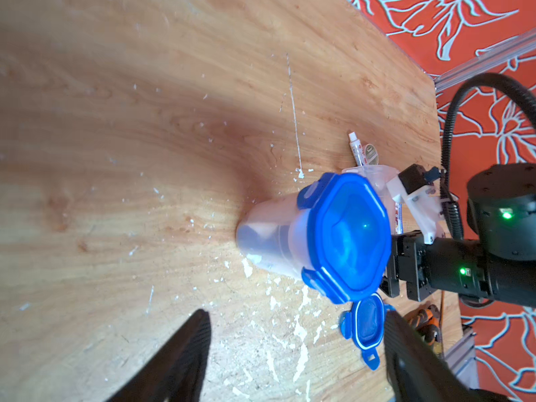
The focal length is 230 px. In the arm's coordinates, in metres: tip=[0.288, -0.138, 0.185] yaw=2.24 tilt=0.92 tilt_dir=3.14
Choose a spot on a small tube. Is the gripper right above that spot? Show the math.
Small tube: pixel (355, 149)
Going straight down, the gripper lands at: (194, 278)
Offset right in the image ≈ 0.236 m
Offset up in the image ≈ 0.178 m
Image right, in the arm's axes = (cos(yaw), sin(yaw)) = (cos(2.24), sin(2.24)) = (-0.620, 0.784)
Image up, in the arm's axes = (-sin(yaw), cos(yaw)) = (-0.784, -0.620)
Move = offset right × image right + offset up × image up = 0.236 × (-0.620, 0.784) + 0.178 × (-0.784, -0.620) = (-0.286, 0.075) m
Target = tip + move = (0.288, -0.138) + (-0.286, 0.075) = (0.002, -0.063) m
Length of the move = √((-0.286)² + 0.075²) = 0.296 m
Lined up (within 0.02 m)? 0.296 ≥ 0.02, so no
